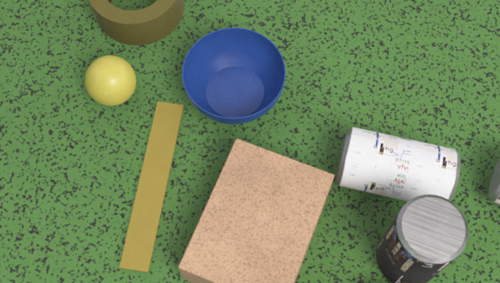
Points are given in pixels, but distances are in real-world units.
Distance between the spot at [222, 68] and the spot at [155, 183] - 0.16 meters
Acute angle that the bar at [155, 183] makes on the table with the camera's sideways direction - 81 deg
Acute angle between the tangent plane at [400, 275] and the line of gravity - 0 deg
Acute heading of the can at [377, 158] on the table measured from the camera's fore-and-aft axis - 75 deg
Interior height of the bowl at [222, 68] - 0.05 meters
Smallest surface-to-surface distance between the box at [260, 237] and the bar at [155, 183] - 0.04 meters
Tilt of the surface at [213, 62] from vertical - 41 deg
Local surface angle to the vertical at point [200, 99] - 42 deg
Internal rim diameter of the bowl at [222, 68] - 0.12 meters
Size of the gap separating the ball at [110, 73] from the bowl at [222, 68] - 0.06 meters
